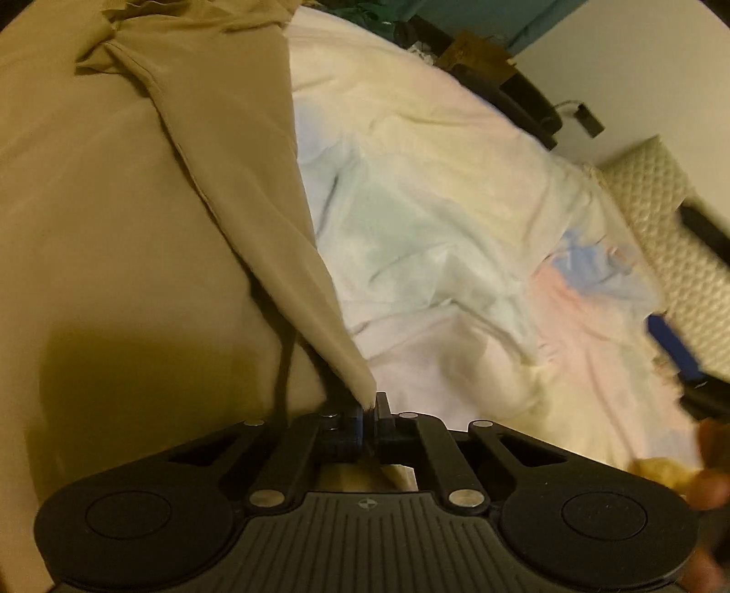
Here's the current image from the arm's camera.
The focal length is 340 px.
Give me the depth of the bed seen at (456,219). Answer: 30.6 centimeters
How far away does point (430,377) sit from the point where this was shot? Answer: 19.8 centimeters
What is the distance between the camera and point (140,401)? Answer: 10.5 centimeters
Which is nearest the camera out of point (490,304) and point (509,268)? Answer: Point (490,304)
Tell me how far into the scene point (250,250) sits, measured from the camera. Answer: 14.9 centimeters
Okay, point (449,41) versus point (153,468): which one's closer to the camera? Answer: Point (153,468)
